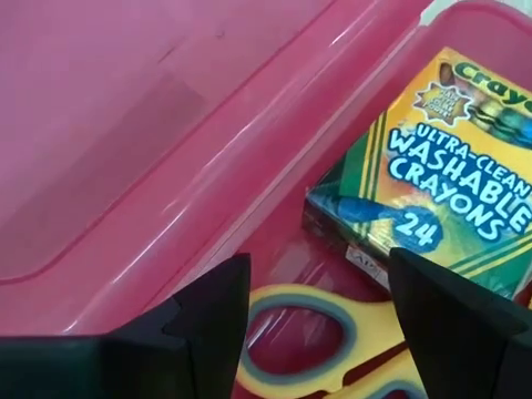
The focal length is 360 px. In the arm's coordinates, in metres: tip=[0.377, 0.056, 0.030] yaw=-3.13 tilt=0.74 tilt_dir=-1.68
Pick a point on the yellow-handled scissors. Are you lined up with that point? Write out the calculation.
Yellow-handled scissors: at (366, 319)
Going straight down, the gripper lands at: (304, 281)
Gap right in the picture ≈ 0.023 m
Gap up in the picture ≈ -0.014 m
Picture right, in the arm's axes = (cos(yaw), sin(yaw)) = (cos(-3.13), sin(-3.13)) = (-1.000, -0.012)
Picture up, in the arm's axes = (-sin(yaw), cos(yaw)) = (0.012, -1.000)
Move = gap right × picture right + gap up × picture up = 0.023 × (-1.000, -0.012) + (-0.014) × (0.012, -1.000) = (-0.023, 0.014) m
Goal = tip + move = (0.377, 0.056) + (-0.023, 0.014) = (0.354, 0.070) m
Distance to move = √((-0.023)² + 0.014²) = 0.027 m
Lined up (within 0.02 m)? 0.027 ≥ 0.02, so no
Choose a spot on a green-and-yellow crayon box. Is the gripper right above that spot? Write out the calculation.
Green-and-yellow crayon box: at (450, 184)
Going straight down, the gripper lands at: (304, 281)
Gap right in the picture ≈ 0.048 m
Gap up in the picture ≈ 0.029 m
Picture right, in the arm's axes = (cos(yaw), sin(yaw)) = (cos(-3.13), sin(-3.13)) = (-1.000, -0.012)
Picture up, in the arm's axes = (-sin(yaw), cos(yaw)) = (0.012, -1.000)
Move = gap right × picture right + gap up × picture up = 0.048 × (-1.000, -0.012) + 0.029 × (0.012, -1.000) = (-0.048, -0.030) m
Goal = tip + move = (0.377, 0.056) + (-0.048, -0.030) = (0.329, 0.026) m
Distance to move = √((-0.048)² + (-0.030)²) = 0.057 m
Lined up (within 0.02 m)? 0.057 ≥ 0.02, so no
